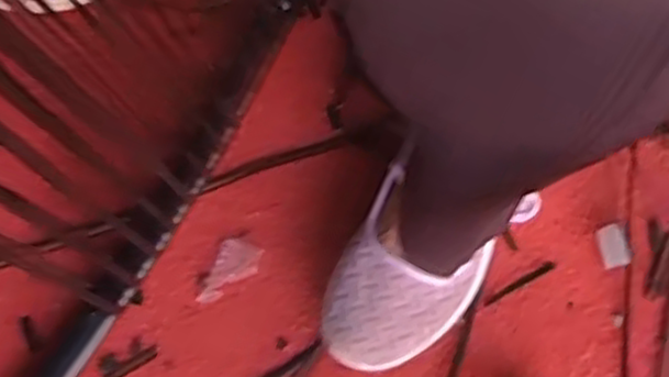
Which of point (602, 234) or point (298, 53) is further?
point (298, 53)

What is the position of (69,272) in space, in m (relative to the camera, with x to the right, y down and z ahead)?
(-0.211, 0.067, 0.656)

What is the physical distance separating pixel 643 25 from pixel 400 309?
41.8cm

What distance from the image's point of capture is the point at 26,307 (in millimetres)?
650

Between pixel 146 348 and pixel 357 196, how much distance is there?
20.2 centimetres

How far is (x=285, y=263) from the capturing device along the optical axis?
0.641 m

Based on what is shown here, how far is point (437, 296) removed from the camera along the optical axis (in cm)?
59.4

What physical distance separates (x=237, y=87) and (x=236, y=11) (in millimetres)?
65

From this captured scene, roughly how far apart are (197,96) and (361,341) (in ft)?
0.788

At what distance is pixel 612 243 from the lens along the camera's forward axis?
2.032 feet

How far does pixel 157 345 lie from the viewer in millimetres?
634

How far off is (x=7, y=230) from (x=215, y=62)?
0.737 feet

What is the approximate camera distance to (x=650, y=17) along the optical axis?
18.5 centimetres

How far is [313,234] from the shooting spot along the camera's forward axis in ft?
2.111

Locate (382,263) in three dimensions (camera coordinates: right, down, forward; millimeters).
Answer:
(35, 53, 580)

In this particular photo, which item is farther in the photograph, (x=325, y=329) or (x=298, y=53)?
(x=298, y=53)

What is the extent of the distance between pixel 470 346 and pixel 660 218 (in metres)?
0.182

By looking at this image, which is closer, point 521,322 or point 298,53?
point 521,322

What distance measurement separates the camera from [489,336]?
0.617 metres

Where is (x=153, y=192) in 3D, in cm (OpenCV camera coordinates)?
(-14.3, 0.4, 64.6)

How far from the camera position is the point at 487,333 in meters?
0.617
